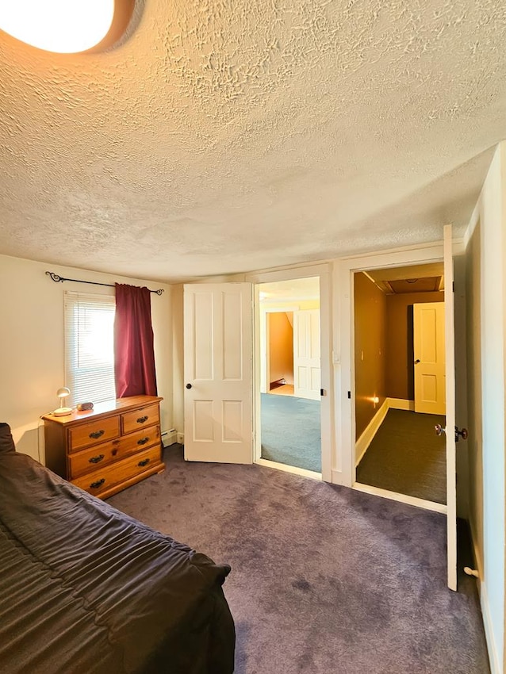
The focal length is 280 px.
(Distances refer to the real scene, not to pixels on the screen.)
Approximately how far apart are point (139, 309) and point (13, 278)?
1.22 meters

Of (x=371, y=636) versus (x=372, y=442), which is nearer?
(x=371, y=636)

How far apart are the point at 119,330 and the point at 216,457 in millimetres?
1858

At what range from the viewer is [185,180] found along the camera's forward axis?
1.27m

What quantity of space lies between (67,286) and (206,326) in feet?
4.83

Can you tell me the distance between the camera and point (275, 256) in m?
2.68

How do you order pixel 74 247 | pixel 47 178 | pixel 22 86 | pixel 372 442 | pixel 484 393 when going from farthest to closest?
pixel 372 442, pixel 74 247, pixel 484 393, pixel 47 178, pixel 22 86

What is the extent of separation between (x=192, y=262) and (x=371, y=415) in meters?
3.37

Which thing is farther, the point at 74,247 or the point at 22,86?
the point at 74,247

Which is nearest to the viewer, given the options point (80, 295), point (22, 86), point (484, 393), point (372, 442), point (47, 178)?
point (22, 86)

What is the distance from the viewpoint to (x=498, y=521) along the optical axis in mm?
1151

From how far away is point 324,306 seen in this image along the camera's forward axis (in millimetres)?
2840

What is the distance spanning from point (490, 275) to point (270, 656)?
2.03 meters

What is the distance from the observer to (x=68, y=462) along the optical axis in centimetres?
237

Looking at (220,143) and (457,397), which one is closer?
(220,143)

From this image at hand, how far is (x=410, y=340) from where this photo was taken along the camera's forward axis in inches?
223

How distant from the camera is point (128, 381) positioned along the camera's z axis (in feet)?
10.9

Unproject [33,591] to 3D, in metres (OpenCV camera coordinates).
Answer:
(-0.78, 0.90, 1.00)

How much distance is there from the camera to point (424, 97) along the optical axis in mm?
836

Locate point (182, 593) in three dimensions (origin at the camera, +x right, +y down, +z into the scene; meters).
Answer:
(-0.25, 0.91, 1.01)

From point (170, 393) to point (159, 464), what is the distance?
107cm

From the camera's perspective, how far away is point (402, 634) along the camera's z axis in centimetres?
139

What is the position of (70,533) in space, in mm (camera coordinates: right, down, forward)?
(-837, 899, 1298)
